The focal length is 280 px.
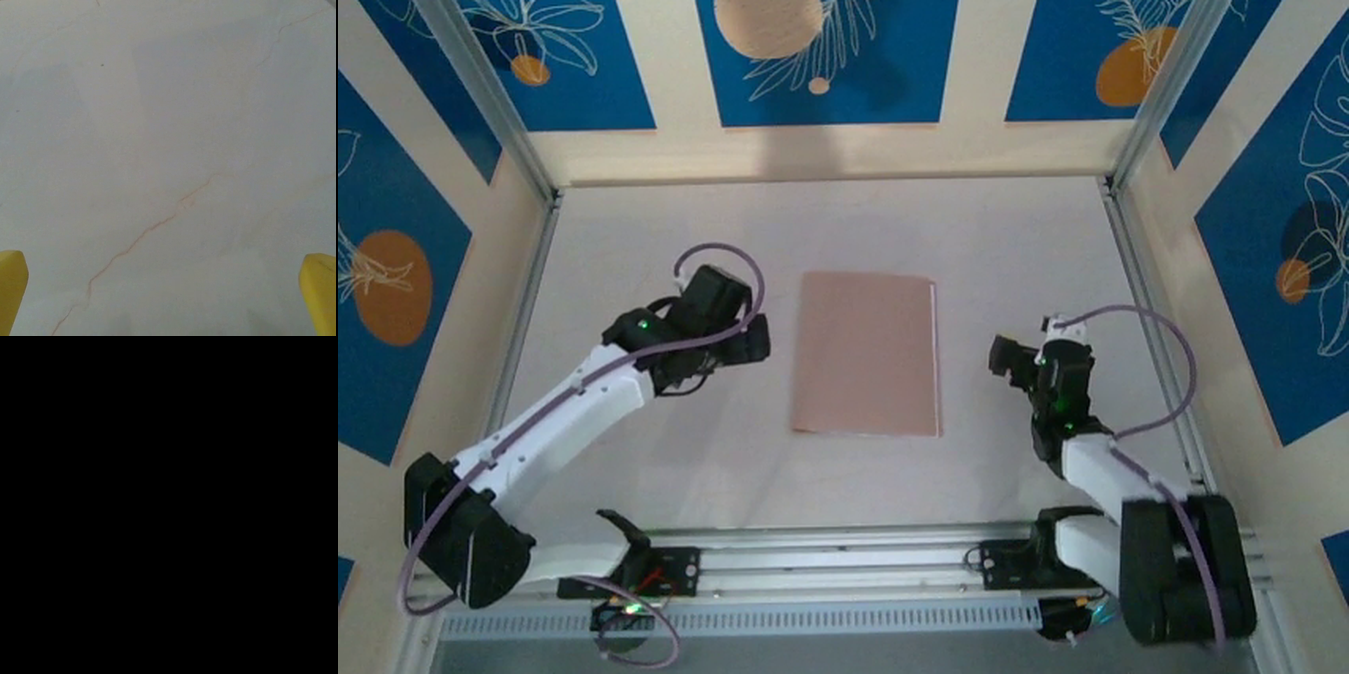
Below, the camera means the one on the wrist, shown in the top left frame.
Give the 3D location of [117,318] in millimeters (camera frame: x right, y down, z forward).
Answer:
(-27, 82, 148)

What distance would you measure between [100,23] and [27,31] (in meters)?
0.093

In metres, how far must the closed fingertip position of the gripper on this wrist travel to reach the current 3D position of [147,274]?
0.072

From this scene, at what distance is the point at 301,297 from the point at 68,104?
0.228 m

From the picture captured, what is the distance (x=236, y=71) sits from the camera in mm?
250

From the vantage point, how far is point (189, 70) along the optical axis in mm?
257

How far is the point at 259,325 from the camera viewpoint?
14.1 centimetres

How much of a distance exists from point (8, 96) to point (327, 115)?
0.932ft

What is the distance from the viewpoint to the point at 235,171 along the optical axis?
0.193 meters

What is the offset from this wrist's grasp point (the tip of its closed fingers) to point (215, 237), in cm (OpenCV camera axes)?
(3.1, 0.9, 7.4)

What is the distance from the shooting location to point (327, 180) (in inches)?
7.17

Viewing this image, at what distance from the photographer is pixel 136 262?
6.46 inches

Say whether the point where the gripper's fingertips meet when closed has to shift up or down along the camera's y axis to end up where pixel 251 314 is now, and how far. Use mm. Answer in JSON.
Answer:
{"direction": "down", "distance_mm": 43}

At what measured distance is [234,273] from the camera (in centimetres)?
15.6

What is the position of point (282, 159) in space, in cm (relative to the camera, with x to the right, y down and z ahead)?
(8.0, -0.6, 19.4)

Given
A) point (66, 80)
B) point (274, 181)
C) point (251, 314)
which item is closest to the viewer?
point (251, 314)

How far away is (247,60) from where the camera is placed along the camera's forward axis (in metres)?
0.257

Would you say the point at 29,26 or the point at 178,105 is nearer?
the point at 178,105

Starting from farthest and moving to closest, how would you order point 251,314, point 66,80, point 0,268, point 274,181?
1. point 66,80
2. point 274,181
3. point 251,314
4. point 0,268

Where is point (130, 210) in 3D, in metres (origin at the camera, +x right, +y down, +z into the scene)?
(-0.025, 0.029, 0.183)

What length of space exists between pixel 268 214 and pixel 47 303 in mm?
142

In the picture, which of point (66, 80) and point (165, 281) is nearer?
point (165, 281)

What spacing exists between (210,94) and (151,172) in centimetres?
9.1

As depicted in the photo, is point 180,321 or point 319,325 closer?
point 319,325

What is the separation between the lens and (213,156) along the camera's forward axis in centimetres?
20.1

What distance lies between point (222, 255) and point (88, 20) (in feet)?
1.018

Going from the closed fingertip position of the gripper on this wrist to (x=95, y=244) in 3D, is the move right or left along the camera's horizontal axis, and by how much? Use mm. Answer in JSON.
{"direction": "left", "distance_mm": 44}
